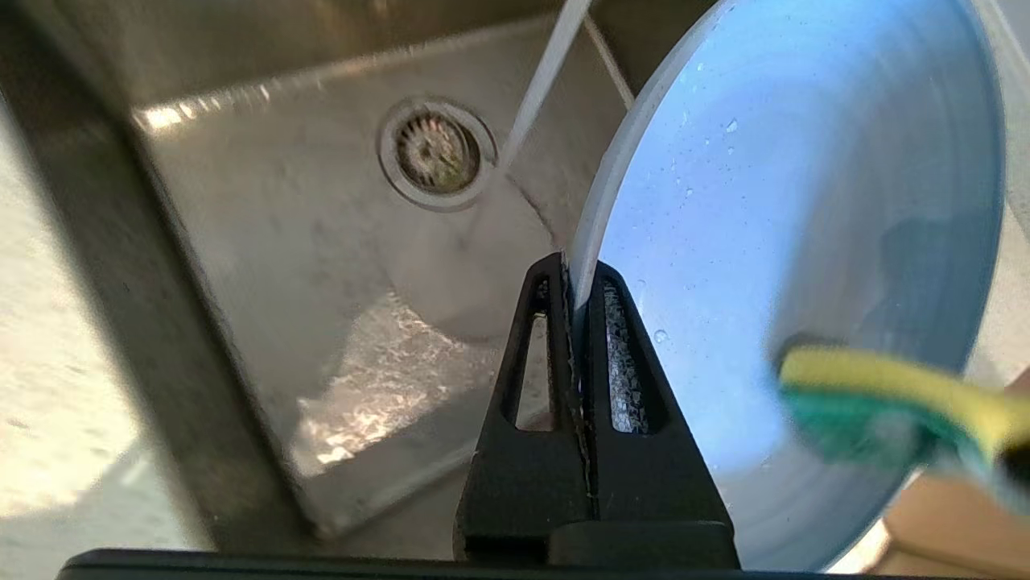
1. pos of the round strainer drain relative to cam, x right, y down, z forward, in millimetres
(-77, -142, 516)
